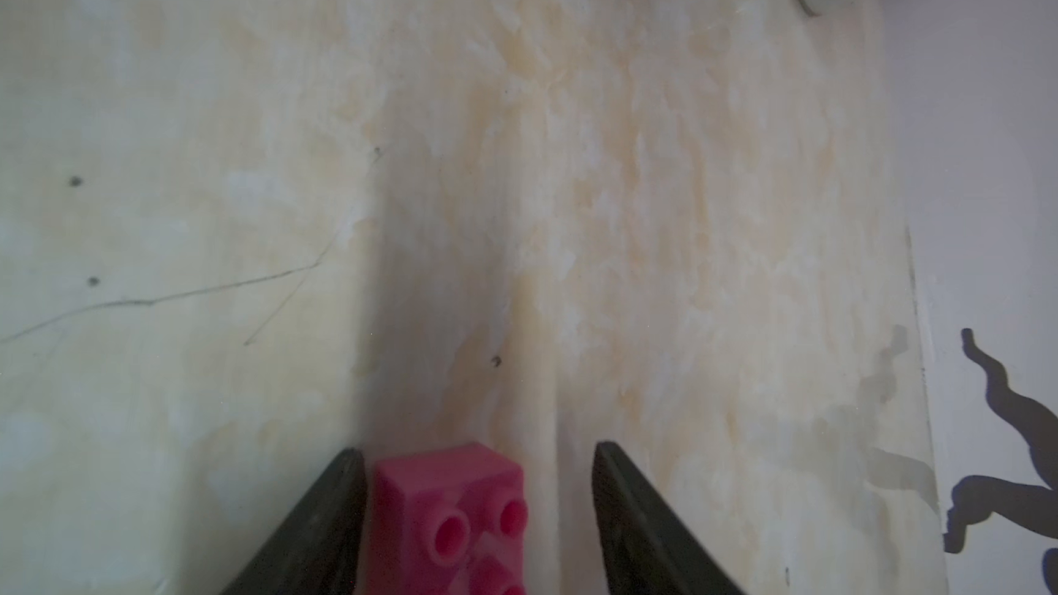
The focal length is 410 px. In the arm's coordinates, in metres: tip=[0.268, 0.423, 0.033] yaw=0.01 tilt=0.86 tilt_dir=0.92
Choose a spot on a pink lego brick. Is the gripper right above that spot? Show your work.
Pink lego brick: pixel (452, 526)
Where the gripper would land: (480, 471)
Offset right in the picture ≈ -0.009 m
Offset up in the picture ≈ -0.007 m
Picture right, in the arm's axes = (cos(yaw), sin(yaw)) = (cos(0.01), sin(0.01)) = (1.000, 0.010)
Picture up, in the arm's axes = (-sin(yaw), cos(yaw)) = (-0.010, 1.000)
Move = offset right × picture right + offset up × picture up = -0.009 × (1.000, 0.010) + (-0.007) × (-0.010, 1.000) = (-0.009, -0.007) m
Target = tip + move = (0.268, 0.423) + (-0.009, -0.007) = (0.259, 0.416) m
Distance to move = √((-0.009)² + (-0.007)²) = 0.011 m
Lined up (within 0.02 m)? 0.011 < 0.02, so yes
